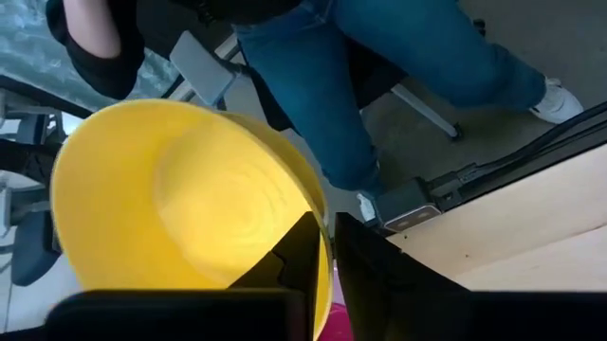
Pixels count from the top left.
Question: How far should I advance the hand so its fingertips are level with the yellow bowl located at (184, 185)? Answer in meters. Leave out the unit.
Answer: 0.04

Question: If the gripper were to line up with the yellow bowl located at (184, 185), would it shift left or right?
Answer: left

